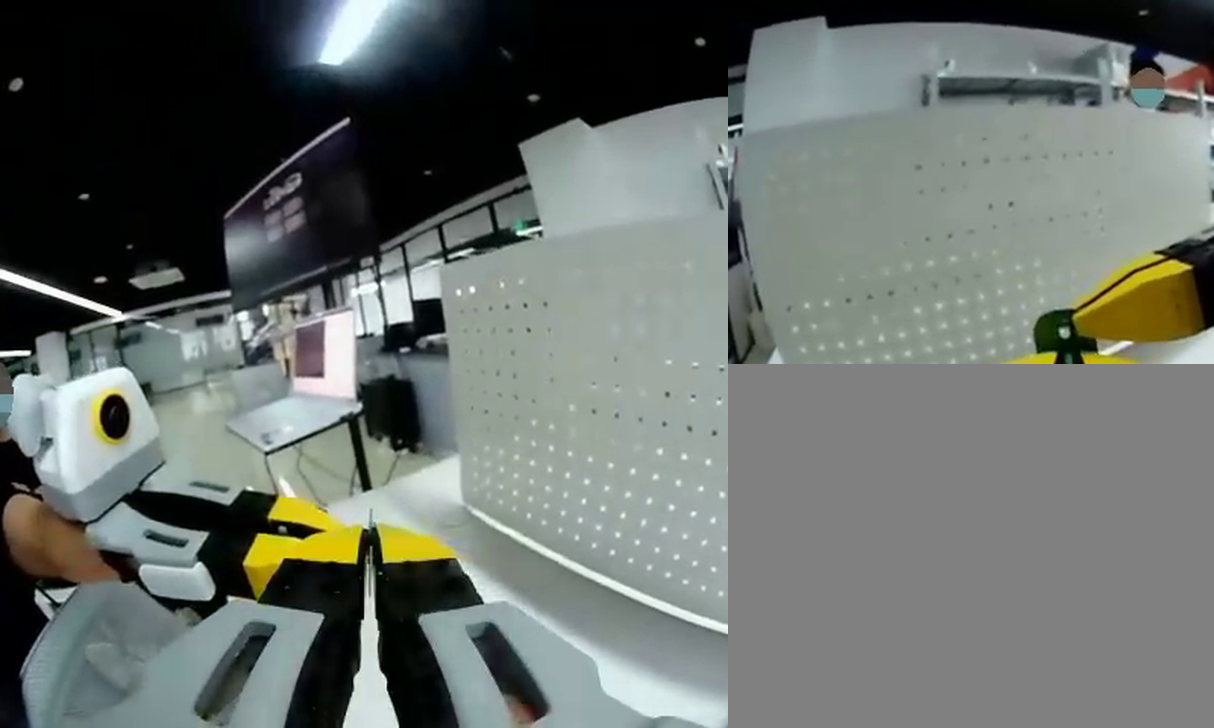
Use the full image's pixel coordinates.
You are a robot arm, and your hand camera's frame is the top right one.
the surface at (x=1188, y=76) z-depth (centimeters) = 353
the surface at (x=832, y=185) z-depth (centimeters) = 32
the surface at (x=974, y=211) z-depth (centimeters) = 36
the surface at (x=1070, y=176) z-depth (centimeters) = 39
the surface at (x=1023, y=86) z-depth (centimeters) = 269
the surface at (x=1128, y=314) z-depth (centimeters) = 9
